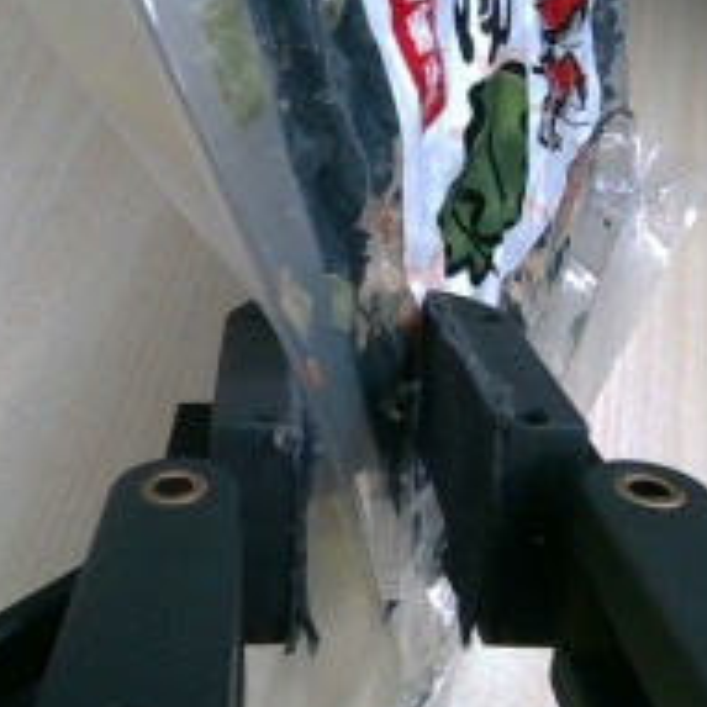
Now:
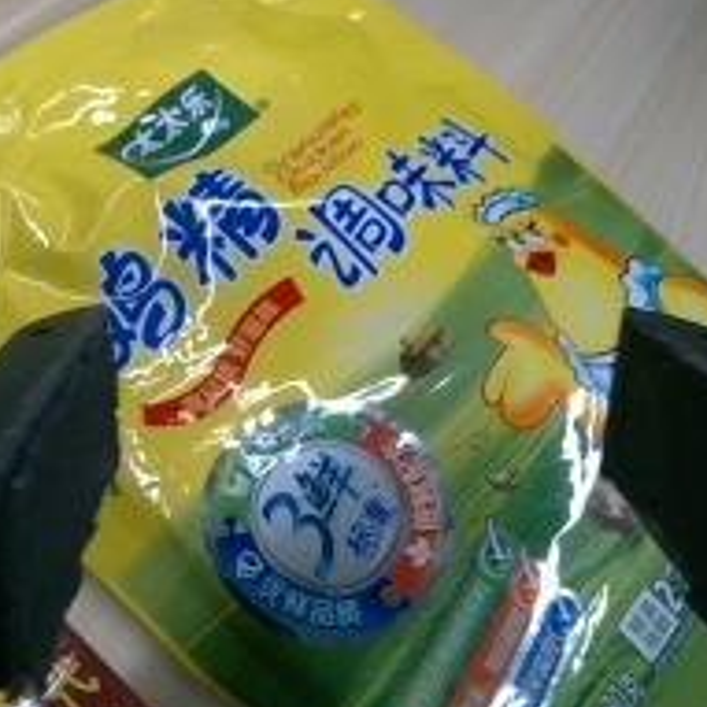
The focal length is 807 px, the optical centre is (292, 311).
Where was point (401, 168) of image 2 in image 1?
out of view
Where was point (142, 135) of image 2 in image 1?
out of view
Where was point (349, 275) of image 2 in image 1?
out of view
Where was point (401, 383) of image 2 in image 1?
out of view
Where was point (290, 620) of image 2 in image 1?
out of view
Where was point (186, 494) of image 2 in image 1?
out of view
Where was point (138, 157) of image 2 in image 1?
out of view
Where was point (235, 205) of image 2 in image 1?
out of view
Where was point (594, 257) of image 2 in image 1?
out of view
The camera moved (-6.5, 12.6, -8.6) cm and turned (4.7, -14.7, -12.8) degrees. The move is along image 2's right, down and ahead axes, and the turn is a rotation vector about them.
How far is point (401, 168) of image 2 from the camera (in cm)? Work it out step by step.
In image 1: out of view, so can't triangulate
Estimated depth ~ 17.3 cm
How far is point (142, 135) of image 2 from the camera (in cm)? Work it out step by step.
In image 1: out of view, so can't triangulate
Estimated depth ~ 17.5 cm
